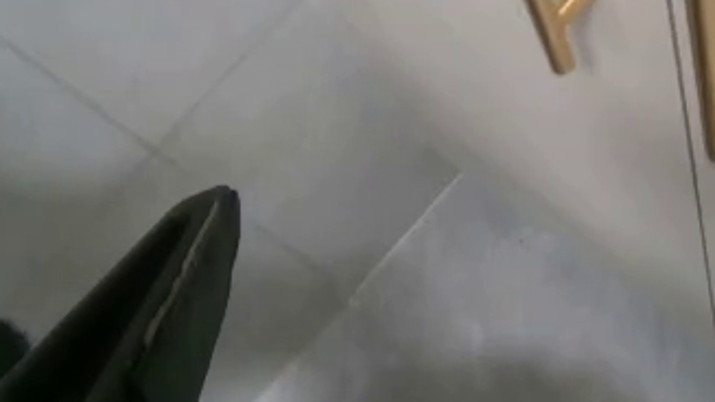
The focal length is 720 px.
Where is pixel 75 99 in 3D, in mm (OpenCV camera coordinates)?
(-245, -89, 674)

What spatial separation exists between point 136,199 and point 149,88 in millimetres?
126

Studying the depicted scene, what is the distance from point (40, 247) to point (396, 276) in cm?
43.5

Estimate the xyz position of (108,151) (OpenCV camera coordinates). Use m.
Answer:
(-0.232, -0.046, 0.719)

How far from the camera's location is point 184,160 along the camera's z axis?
76.7 centimetres

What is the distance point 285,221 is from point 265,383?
287 mm

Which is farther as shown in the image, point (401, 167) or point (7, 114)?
point (401, 167)

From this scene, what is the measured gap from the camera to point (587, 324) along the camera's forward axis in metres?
0.802

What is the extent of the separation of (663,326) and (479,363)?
226 mm

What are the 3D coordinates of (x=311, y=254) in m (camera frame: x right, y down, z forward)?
(-0.055, 0.069, 0.923)

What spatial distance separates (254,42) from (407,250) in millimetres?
373

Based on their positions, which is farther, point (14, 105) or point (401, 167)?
point (401, 167)

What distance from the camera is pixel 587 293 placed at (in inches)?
32.06

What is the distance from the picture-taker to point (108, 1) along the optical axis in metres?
0.642

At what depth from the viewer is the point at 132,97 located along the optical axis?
70.0 cm

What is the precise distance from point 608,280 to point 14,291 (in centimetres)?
63.2

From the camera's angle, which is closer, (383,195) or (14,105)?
(14,105)

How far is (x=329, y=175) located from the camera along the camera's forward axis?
34.30 inches

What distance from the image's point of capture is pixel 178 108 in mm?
729

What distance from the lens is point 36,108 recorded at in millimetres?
661

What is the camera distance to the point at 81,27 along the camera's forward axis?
0.643 metres
